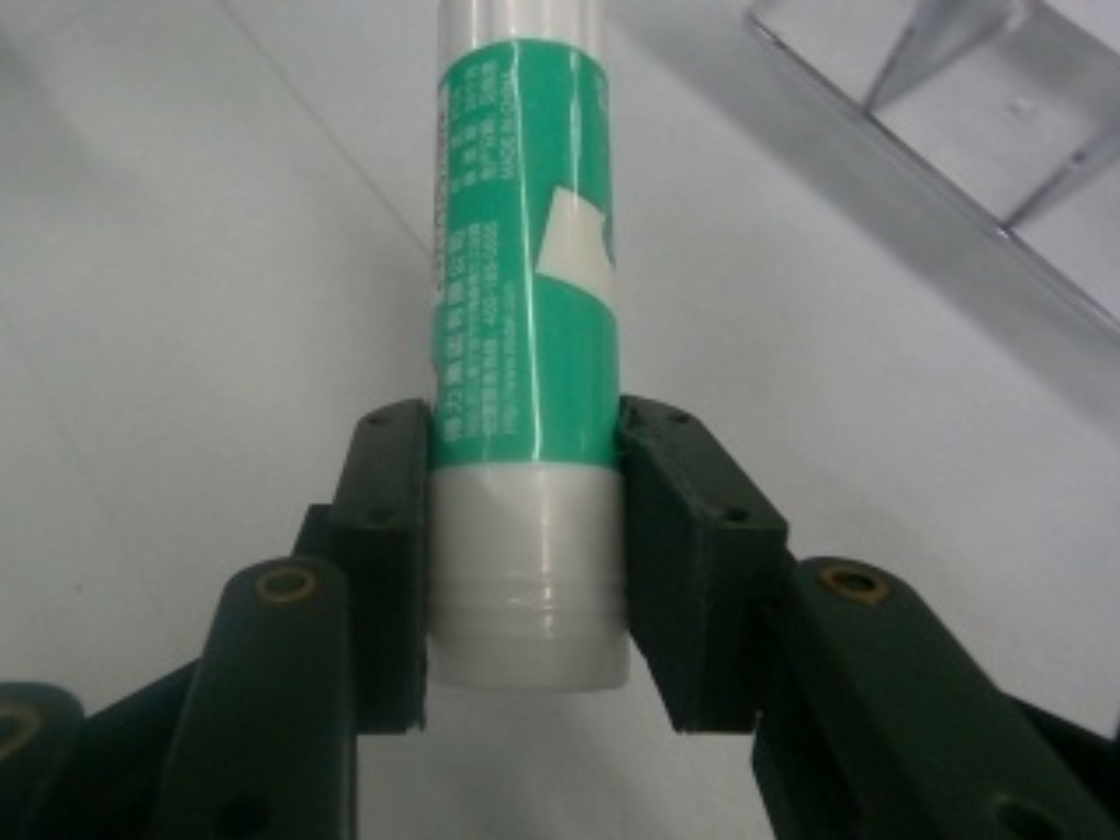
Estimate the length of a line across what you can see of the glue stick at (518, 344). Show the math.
True size ≈ 1.9 cm
Opposite edges: (435, 344), (614, 344)
Size in the image = 614 - 435 = 179 px
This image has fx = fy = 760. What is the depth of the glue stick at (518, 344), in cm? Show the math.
Distance = focal length * true size / size in the image = 760 * 1.9 / 179 = 8.1 cm
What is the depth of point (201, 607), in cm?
15.6
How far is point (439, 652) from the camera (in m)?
0.078
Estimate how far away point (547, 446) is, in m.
0.077
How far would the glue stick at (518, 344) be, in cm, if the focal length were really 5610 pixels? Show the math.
Distance = focal length * true size / size in the image = 5610 * 1.9 / 179 = 59.5 cm
